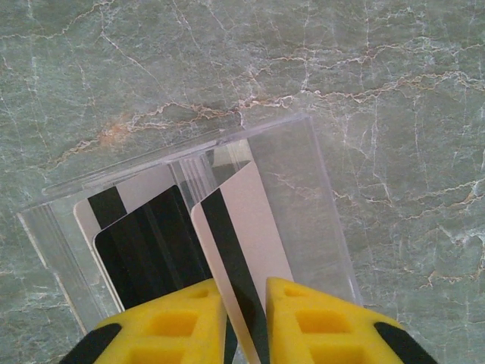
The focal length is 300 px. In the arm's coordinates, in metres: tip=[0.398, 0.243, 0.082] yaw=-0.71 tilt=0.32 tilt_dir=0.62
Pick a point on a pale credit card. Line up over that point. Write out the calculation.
Pale credit card: at (242, 236)
Going straight down, the gripper lands at: (246, 291)
Gap right in the picture ≈ -0.001 m
Gap up in the picture ≈ 0.020 m
Picture right, in the arm's axes = (cos(yaw), sin(yaw)) = (cos(-0.71), sin(-0.71)) = (0.758, -0.652)
Picture up, in the arm's axes = (-sin(yaw), cos(yaw)) = (0.652, 0.758)
Move = gap right × picture right + gap up × picture up = -0.001 × (0.758, -0.652) + 0.020 × (0.652, 0.758) = (0.012, 0.016) m
Goal = tip + move = (0.398, 0.243) + (0.012, 0.016) = (0.410, 0.259) m
Length of the move = √(0.012² + 0.016²) = 0.02000 m
Lined up already (within 0.02 m)? 0.02000 ≥ 0.02, so no
